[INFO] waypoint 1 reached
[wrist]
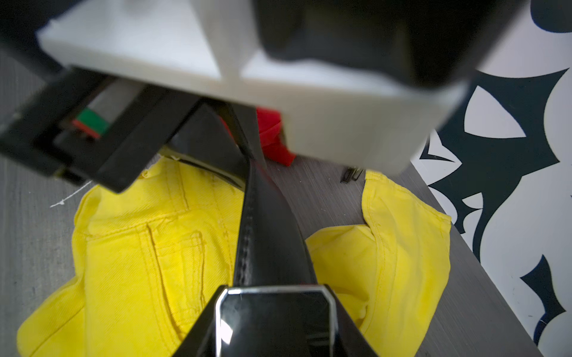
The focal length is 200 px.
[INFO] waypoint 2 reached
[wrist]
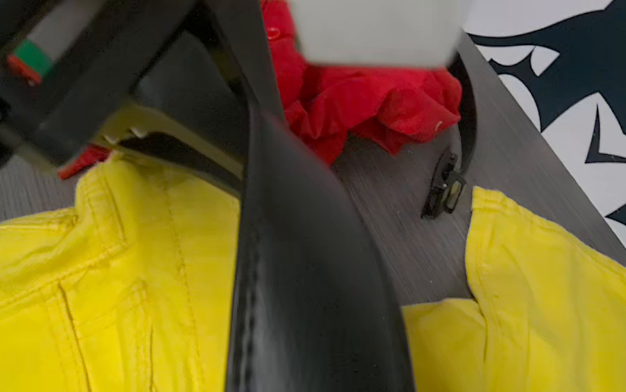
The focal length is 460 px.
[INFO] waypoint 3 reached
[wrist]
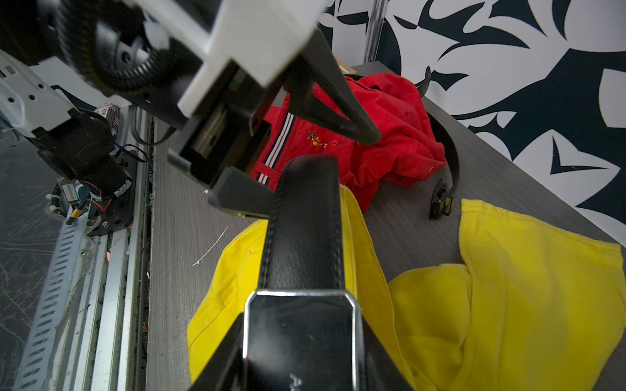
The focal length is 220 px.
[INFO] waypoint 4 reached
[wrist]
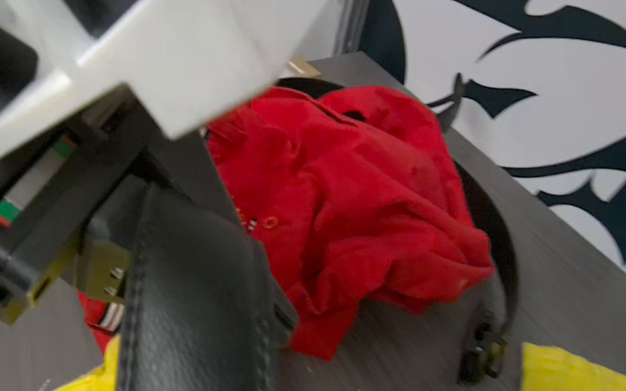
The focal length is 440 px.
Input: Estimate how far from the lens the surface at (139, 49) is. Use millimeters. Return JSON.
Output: {"result_mm": 64}
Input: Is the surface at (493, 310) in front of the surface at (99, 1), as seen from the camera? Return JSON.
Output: {"result": false}
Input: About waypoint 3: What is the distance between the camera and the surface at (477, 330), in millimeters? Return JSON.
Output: {"result_mm": 244}
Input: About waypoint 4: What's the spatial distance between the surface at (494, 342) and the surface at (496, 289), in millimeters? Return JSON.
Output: {"result_mm": 98}
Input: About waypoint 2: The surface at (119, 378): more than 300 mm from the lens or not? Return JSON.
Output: {"result": false}
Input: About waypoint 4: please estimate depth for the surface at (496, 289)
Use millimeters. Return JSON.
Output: {"result_mm": 493}
